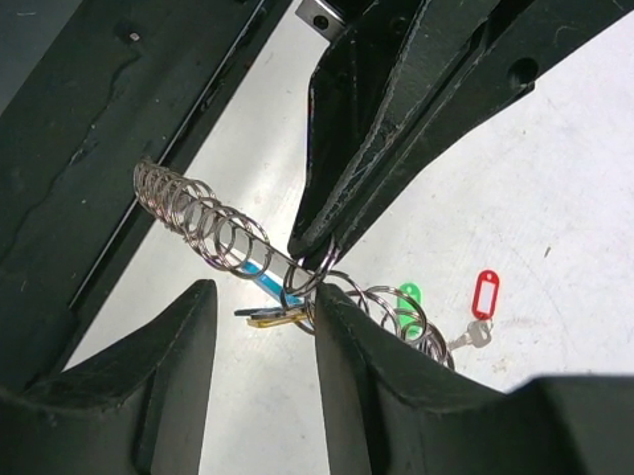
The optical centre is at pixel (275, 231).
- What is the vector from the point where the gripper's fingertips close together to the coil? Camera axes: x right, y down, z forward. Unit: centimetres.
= (-1.2, -1.6, 1.7)
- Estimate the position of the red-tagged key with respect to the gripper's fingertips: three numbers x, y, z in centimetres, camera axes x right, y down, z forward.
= (20.6, 4.6, 35.3)
